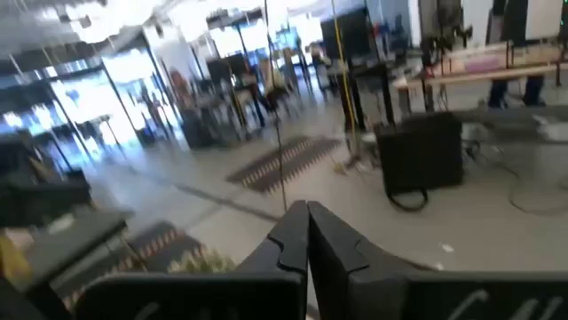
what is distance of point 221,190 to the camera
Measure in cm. 350.0 centimeters.
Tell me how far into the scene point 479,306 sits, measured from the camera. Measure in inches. 1.4 inches.
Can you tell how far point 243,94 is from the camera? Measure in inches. 182.9 inches.
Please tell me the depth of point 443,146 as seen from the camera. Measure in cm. 215.7 centimeters.
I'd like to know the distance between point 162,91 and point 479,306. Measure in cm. 556.4 centimeters.
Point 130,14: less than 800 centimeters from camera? Yes.
